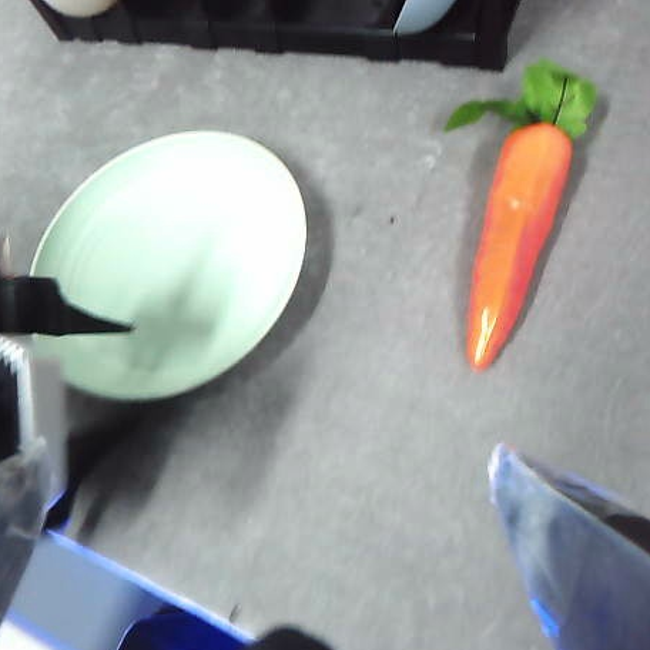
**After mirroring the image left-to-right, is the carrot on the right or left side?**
left

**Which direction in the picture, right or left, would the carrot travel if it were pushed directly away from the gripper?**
right

